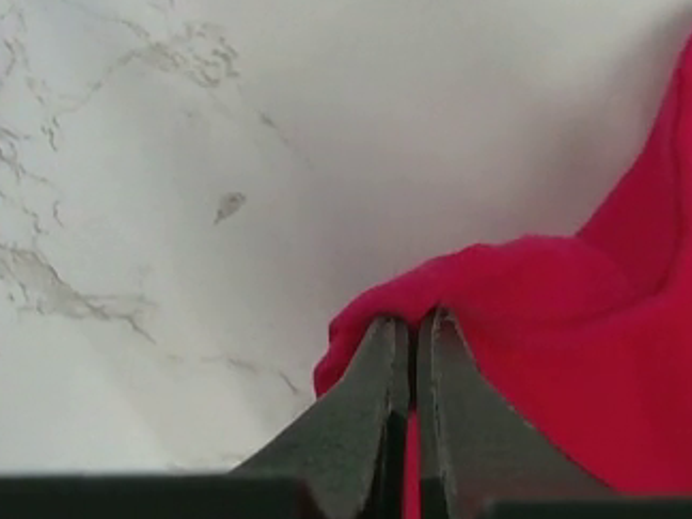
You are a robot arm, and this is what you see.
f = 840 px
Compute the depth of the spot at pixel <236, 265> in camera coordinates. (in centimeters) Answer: 25.1 cm
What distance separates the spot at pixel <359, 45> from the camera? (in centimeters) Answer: 23.7 cm
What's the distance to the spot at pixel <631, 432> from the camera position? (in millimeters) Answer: 248 mm
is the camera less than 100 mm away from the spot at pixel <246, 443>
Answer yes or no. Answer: No
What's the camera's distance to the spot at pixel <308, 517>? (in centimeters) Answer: 4.1 cm
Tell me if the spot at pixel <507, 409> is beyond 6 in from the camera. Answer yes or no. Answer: No
